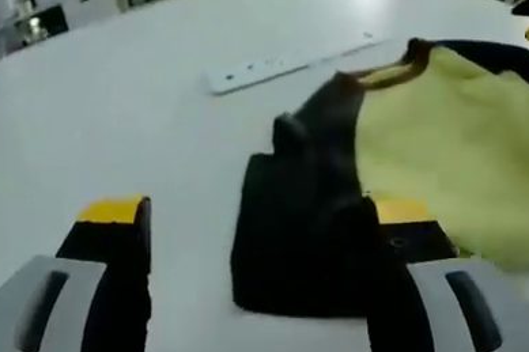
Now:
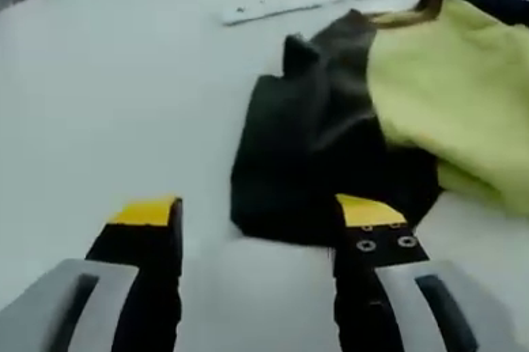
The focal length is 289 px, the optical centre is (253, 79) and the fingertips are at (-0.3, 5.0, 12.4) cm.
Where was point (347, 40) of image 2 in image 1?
[335, 107]
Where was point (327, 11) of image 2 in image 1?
[314, 73]
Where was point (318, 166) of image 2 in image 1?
[313, 248]
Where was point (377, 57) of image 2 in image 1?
[365, 124]
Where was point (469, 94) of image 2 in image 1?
[458, 155]
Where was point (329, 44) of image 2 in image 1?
[318, 115]
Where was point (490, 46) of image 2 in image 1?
[477, 100]
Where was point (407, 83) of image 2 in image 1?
[396, 150]
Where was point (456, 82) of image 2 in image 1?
[444, 142]
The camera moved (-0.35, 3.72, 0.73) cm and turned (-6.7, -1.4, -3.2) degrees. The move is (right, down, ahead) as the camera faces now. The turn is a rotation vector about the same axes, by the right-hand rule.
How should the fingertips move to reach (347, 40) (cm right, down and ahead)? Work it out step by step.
In image 1: (335, 107)
Lens distortion: too large to triangulate
Depth by eye ≈ 25.9 cm
Right of the camera ≈ 8.8 cm
Down from the camera ≈ -3.7 cm
Offset = (right, down, depth) - fingertips = (8.8, -3.7, 25.9) - (-0.3, 5.0, 12.4) = (9.1, -8.7, 13.5) cm
Between the fingers? no
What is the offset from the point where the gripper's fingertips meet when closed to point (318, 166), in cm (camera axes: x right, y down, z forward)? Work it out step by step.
In image 1: (313, 248)
Lens distortion: too large to triangulate
Depth by eye ≈ 14.8 cm
Right of the camera ≈ 3.5 cm
Down from the camera ≈ 4.7 cm
Offset = (right, down, depth) - fingertips = (3.5, 4.7, 14.8) - (-0.3, 5.0, 12.4) = (3.8, -0.3, 2.4) cm
Between the fingers? no
